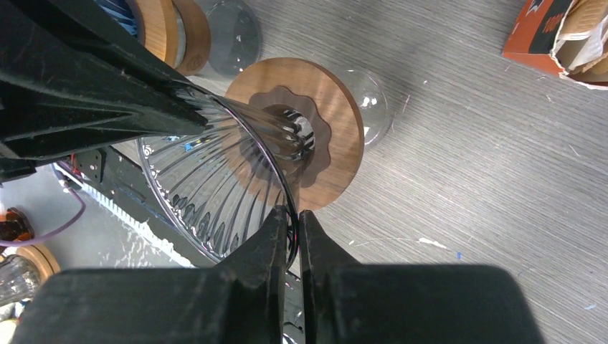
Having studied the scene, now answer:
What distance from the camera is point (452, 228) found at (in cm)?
31.5

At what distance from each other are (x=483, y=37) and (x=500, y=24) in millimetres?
14

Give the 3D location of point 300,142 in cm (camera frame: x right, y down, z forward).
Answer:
(0.0, -2.0, 18.9)

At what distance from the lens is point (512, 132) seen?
0.265 metres

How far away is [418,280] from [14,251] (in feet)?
3.086

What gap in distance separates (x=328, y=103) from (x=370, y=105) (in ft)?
0.481

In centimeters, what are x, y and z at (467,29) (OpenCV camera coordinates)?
(13.9, -12.2, 25.5)

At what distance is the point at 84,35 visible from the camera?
0.105m

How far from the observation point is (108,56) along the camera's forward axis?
11.4 cm

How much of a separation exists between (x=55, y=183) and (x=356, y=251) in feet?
2.055

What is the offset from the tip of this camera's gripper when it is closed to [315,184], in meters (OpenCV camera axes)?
(0.013, -0.013, 0.045)

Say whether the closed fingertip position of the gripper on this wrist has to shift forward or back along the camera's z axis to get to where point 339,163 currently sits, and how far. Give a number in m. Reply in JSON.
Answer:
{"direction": "forward", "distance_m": 0.036}

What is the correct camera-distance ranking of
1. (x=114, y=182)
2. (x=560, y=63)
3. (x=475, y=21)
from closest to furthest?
1. (x=560, y=63)
2. (x=475, y=21)
3. (x=114, y=182)

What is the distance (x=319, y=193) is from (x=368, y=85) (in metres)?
0.157

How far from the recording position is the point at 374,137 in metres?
0.318

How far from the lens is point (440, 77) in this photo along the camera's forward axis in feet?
0.902

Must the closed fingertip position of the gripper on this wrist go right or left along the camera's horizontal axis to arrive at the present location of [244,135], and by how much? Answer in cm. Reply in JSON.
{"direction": "left", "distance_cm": 2.6}

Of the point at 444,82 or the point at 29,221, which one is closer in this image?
the point at 444,82

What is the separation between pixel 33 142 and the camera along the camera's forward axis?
129 mm

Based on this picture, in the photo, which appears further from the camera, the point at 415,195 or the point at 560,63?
the point at 415,195

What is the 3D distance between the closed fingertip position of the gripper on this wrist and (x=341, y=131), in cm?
5.9

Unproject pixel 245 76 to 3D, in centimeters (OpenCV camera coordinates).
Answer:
(-3.4, -6.1, 19.1)

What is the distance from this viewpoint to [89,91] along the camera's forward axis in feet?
0.333

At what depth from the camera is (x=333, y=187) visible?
0.627 feet

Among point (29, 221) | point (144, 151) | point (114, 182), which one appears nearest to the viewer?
point (144, 151)

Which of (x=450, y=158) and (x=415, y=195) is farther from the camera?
(x=415, y=195)

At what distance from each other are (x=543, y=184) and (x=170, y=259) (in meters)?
0.531
